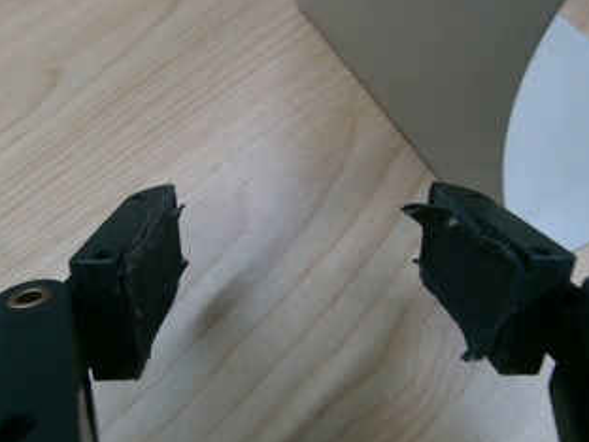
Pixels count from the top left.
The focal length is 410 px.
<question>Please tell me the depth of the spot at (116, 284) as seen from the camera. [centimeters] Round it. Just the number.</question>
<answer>7</answer>
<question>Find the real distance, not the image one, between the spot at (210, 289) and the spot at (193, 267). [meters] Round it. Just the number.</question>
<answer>0.01</answer>
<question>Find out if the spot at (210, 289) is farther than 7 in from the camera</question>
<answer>no</answer>
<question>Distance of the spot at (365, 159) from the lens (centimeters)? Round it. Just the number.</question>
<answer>14</answer>
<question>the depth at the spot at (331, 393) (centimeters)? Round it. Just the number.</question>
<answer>10</answer>
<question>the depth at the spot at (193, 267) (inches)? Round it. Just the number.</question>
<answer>5</answer>
